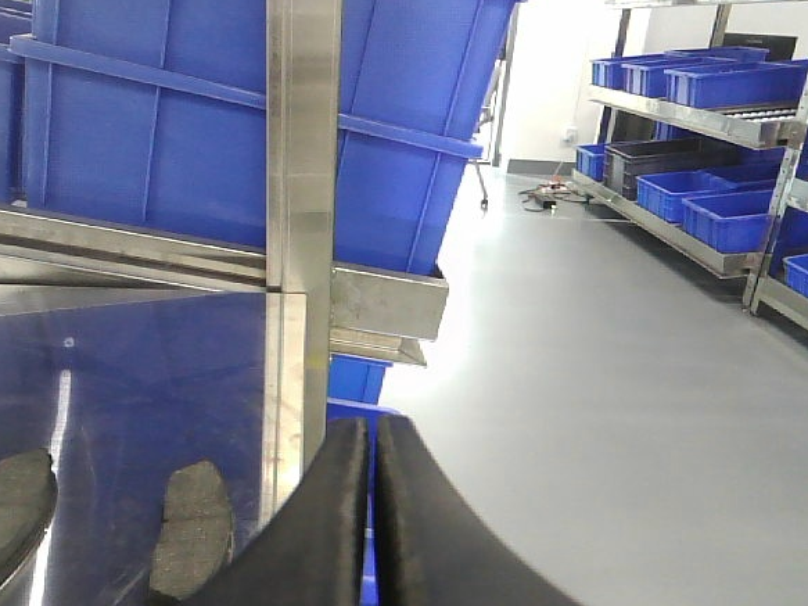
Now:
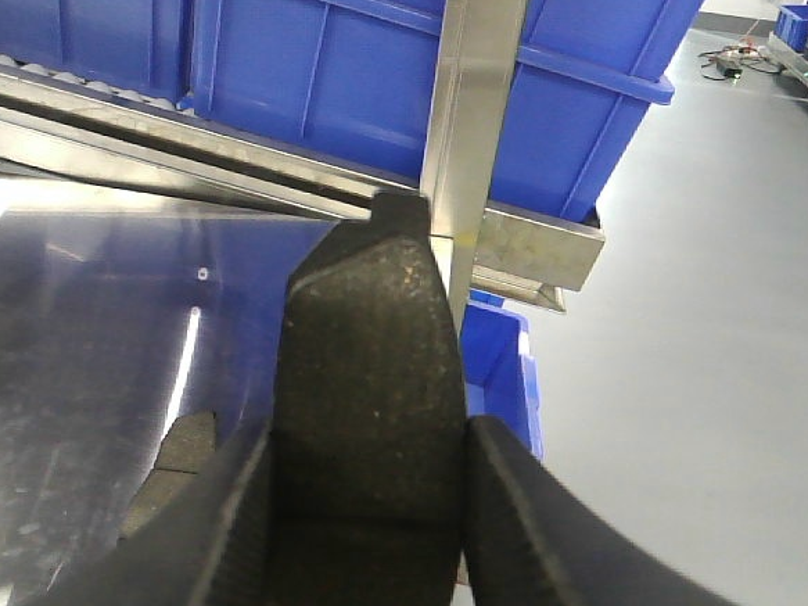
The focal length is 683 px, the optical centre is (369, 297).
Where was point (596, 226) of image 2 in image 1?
[440, 277]
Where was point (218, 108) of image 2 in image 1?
[53, 200]
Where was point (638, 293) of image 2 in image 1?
[504, 394]
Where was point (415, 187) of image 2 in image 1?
[262, 253]
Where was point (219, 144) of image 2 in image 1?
[54, 230]
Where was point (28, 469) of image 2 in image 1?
out of view
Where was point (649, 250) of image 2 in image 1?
[507, 355]
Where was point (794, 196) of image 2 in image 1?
[621, 296]
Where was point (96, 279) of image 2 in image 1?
out of view
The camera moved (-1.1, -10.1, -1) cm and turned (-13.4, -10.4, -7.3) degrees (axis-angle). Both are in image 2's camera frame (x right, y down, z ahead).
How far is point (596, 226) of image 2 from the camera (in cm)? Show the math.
Match in image 1: (440, 277)
Lens distortion: small
Without the rotation = (440, 277) rotated by (13.4, 10.4, 7.3) degrees = (587, 127)
Shift in y = 127 − 226 = -99 px
Pixels from centre = 127 − 297 = -170 px
Depth = (focal length × move down − pixels from centre × move ahead) / shift = (683 × (-10.1) − (-170) × (-1)) / (-99) = (-6898.3 − 170) / (-99) = -7068.3 / (-99) = 71.4 cm
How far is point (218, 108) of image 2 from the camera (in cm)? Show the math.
Match in image 1: (53, 200)
Lens distortion: small
Without the rotation = (53, 200) rotated by (13.4, 10.4, 7.3) degrees = (202, 7)
Shift in y = 7 − 108 = -101 px
Pixels from centre = 7 − 297 = -290 px
Depth = (focal length × move down − pixels from centre × move ahead) / shift = (683 × (-10.1) − (-290) × (-1)) / (-101) = (-6898.3 − 290) / (-101) = -7188.3 / (-101) = 71.2 cm
